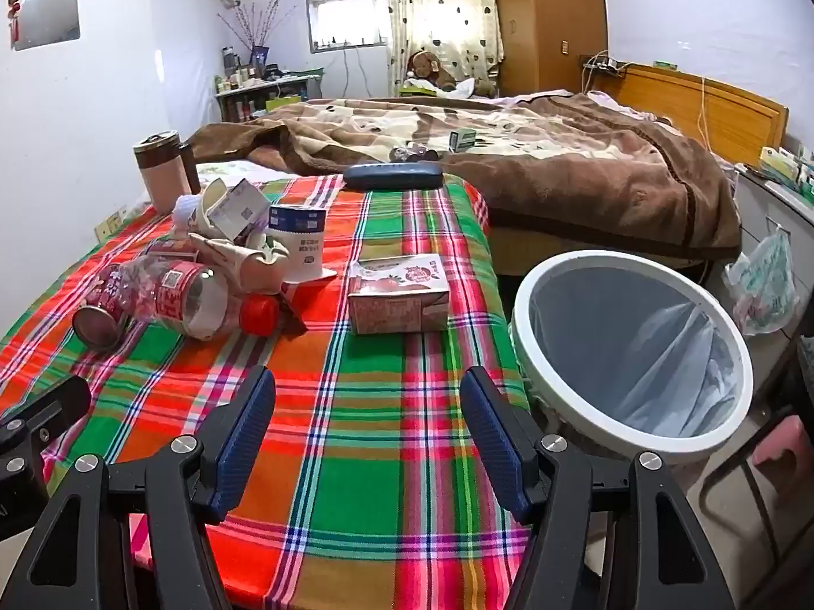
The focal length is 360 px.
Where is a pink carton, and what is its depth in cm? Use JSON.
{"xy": [402, 294], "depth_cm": 23.9}
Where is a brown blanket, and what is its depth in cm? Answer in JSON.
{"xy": [573, 168], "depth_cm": 67.8}
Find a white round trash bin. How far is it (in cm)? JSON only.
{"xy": [627, 349], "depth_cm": 30.3}
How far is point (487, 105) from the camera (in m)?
1.640
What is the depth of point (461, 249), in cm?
33.8
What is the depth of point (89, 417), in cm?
19.7
